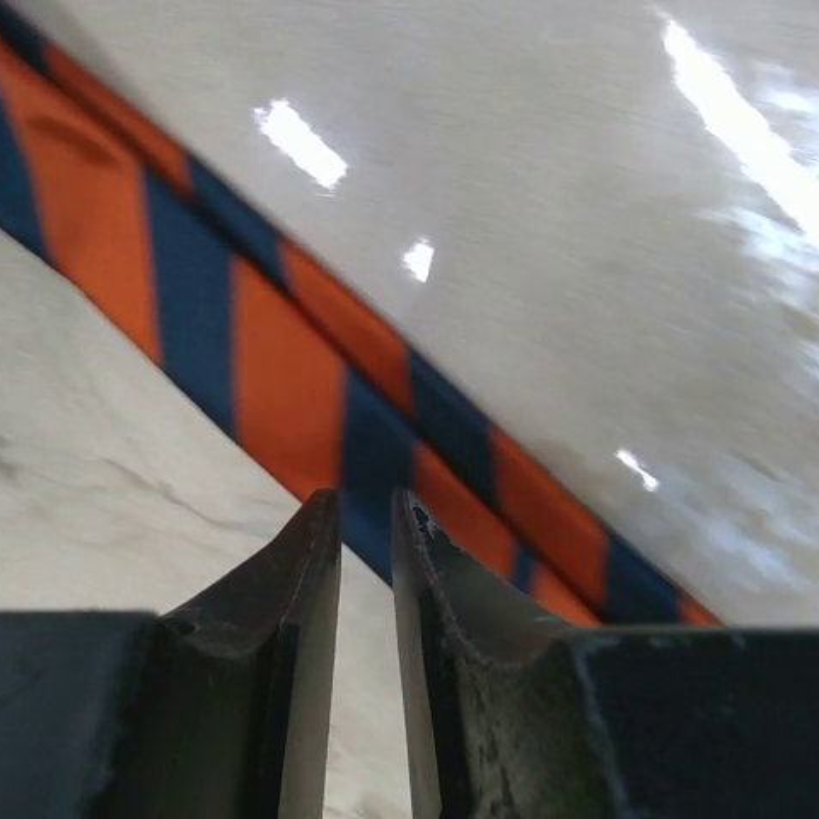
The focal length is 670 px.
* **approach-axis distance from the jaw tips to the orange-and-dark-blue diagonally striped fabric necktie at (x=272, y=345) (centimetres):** 3.0
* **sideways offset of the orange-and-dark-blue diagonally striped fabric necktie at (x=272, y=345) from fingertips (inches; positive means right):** -0.8
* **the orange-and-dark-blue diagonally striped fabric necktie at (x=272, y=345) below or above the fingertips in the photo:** above
